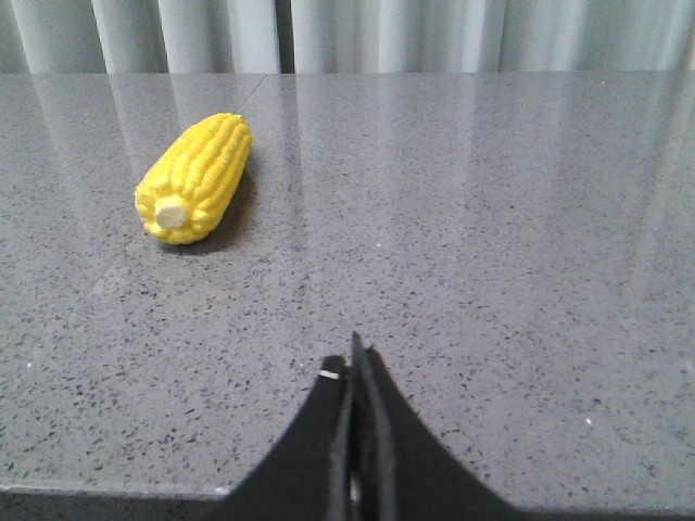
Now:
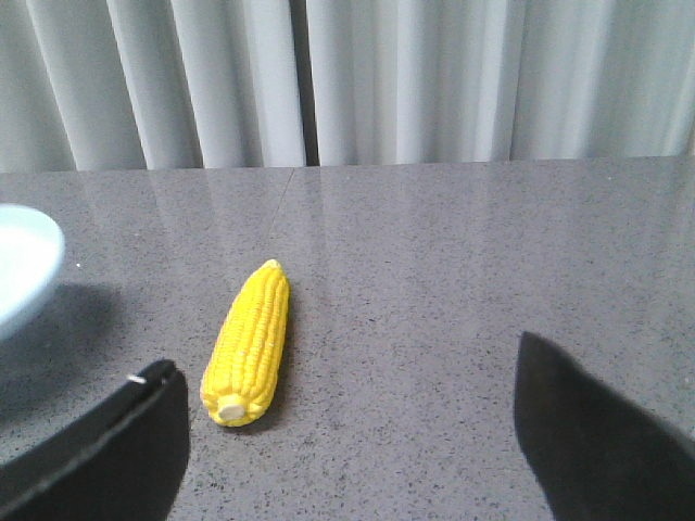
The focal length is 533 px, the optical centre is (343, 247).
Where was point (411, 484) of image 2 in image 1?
[383, 292]
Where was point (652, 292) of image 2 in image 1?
[655, 155]
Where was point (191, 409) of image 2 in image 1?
[127, 235]
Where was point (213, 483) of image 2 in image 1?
[144, 291]
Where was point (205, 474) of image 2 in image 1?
[136, 284]
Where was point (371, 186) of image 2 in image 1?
[350, 86]
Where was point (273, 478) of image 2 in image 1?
[218, 287]
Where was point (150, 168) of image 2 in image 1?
[110, 72]
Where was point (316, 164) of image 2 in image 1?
[291, 72]
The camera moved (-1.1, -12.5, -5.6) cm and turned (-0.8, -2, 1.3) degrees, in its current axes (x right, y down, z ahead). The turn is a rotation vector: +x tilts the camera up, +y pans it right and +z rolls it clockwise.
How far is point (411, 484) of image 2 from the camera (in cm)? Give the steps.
In image 1: (383, 292)
Lens distortion: small
Corrected for the turn = (383, 292) rotated by (0.8, 2, -1.3) degrees = (403, 284)
Parallax in y = 284 − 484 = -200 px
Pixels from centre = 284 − 247 = 37 px
Depth = (focal length × move down − pixels from centre × move ahead) ÷ parallax = (533 × (-12.5) − 37 × (-5.6)) ÷ (-200) = (-6662.5 − (-207.2)) ÷ (-200) = -6455.3 ÷ (-200) = 32.3 cm
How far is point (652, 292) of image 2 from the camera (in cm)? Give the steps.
In image 1: (655, 155)
Lens distortion: small
Corrected for the turn = (655, 155) rotated by (0.8, 2, -1.3) degrees = (679, 138)
Parallax in y = 138 − 292 = -154 px
Pixels from centre = 138 − 247 = -109 px
Depth = (focal length × move down − pixels from centre × move ahead) ÷ parallax = (533 × (-12.5) − (-109) × (-5.6)) ÷ (-154) = (-6662.5 − 610.4) ÷ (-154) = -7272.9 ÷ (-154) = 47.2 cm
